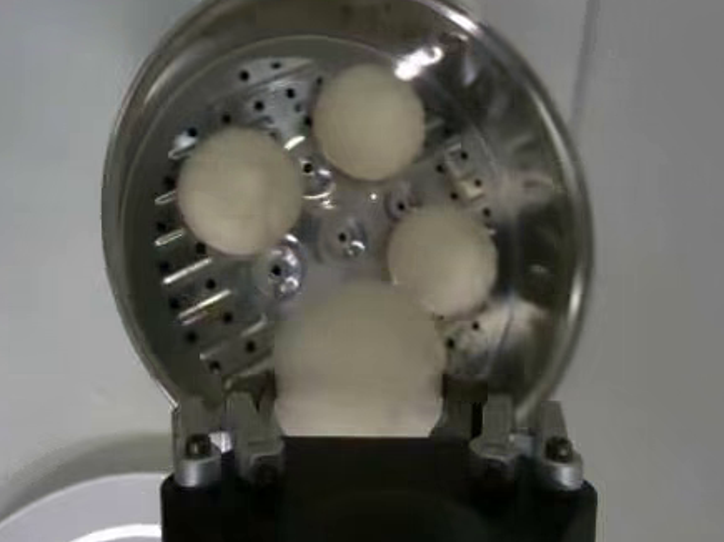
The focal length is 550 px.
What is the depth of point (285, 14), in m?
0.337
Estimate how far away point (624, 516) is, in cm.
57.2
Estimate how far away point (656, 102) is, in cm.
66.8
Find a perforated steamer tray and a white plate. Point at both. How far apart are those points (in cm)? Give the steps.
Perforated steamer tray: pixel (240, 65), depth: about 36.1 cm
White plate: pixel (97, 521), depth: about 41.3 cm
Offset in the image plane: about 34.9 cm
Depth offset = 41.3 - 36.1 = 5.2 cm
Distance = sqrt(offset in the image plane^2 + depth offset^2) = sqrt(34.9^2 + 5.2^2) = 35.3 cm
